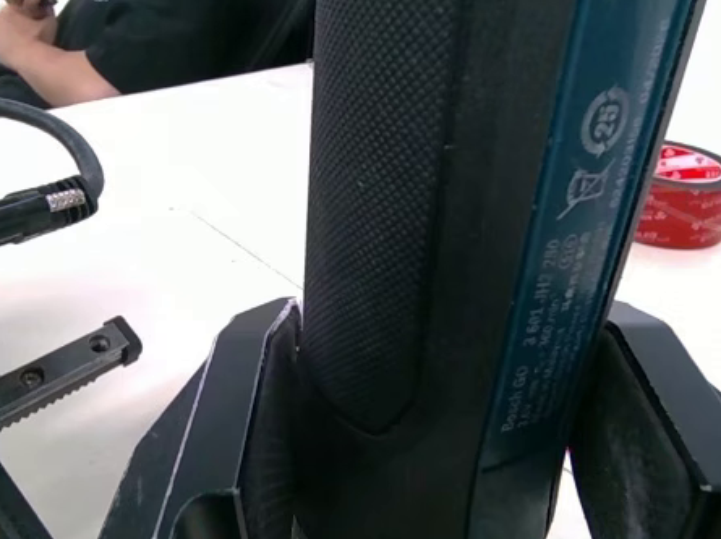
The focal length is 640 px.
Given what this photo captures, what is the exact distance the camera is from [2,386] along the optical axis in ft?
0.518

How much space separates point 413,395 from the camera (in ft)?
0.222

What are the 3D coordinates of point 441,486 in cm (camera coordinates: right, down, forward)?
(0.9, 2.5, 7.2)

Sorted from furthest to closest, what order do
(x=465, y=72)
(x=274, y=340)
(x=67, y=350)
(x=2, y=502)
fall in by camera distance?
1. (x=67, y=350)
2. (x=2, y=502)
3. (x=274, y=340)
4. (x=465, y=72)

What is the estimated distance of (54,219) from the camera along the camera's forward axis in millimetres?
140

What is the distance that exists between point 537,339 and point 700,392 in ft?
0.059

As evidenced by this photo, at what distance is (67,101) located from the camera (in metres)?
0.841

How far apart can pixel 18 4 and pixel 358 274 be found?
1.066 metres

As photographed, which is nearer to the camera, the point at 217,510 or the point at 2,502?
the point at 217,510

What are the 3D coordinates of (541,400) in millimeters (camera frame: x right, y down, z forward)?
(20, 15, 70)

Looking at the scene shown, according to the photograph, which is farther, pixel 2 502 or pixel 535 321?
pixel 2 502

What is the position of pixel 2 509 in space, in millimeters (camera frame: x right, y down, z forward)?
(-78, 52, 134)

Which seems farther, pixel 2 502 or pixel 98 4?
pixel 98 4

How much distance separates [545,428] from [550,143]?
34mm

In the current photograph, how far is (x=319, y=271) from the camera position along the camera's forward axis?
0.071 meters

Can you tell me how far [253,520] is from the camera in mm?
62

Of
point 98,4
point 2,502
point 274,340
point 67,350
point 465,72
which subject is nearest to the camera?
point 465,72

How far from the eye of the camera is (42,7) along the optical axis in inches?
36.54

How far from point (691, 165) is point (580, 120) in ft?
1.719

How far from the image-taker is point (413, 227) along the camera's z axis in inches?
2.40

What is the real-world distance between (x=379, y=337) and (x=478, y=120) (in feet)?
0.080

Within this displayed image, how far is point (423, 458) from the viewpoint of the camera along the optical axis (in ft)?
0.233

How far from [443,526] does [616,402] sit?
0.025 m
